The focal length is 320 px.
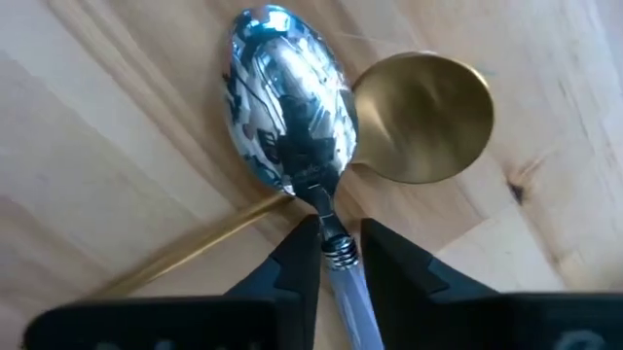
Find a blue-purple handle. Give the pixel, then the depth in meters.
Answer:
[356,303], 0.103 meters

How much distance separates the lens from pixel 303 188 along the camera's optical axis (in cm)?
8.5

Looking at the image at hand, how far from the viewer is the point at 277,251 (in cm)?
7.6

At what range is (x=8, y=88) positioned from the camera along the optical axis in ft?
0.25

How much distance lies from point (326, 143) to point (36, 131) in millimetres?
76

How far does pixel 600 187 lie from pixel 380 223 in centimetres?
8.1

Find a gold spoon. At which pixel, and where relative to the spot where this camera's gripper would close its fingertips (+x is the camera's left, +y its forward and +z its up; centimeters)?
(419, 117), offset (-1.6, -2.6, 3.4)

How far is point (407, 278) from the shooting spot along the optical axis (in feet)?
0.22

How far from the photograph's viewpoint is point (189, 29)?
7.7 centimetres

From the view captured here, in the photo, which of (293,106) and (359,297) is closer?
(293,106)

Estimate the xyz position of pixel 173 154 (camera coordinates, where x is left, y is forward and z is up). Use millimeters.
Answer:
(40, 89, 6)

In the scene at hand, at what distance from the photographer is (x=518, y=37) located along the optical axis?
0.09 meters

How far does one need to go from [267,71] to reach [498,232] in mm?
98

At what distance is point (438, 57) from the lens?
3.12 inches

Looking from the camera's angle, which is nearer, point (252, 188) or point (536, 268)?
point (252, 188)

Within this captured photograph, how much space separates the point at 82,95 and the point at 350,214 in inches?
3.23

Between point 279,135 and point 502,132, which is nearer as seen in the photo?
point 279,135

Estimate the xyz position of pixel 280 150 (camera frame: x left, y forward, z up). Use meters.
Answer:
(0.009, 0.080, 0.006)

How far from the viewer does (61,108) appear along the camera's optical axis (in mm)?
81
